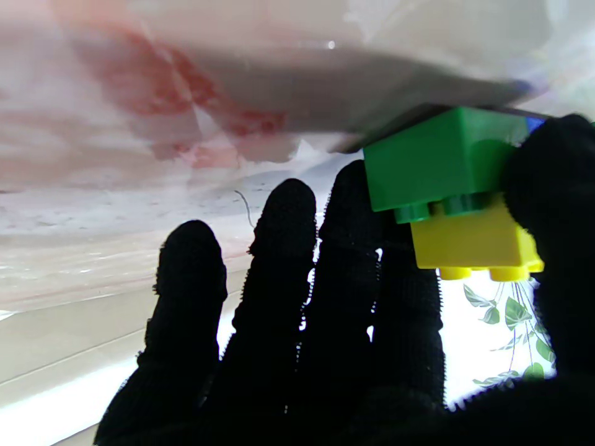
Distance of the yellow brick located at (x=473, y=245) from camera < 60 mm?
No.

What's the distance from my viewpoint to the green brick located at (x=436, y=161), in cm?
8.0 cm.

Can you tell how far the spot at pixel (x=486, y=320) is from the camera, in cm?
It's about 73.7 cm away.

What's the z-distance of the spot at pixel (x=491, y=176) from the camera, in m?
It's about 0.077 m away.

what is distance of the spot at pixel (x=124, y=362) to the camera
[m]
I'd estimate 0.417 m.

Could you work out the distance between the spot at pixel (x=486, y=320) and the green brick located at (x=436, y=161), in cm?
I get 80.2 cm.

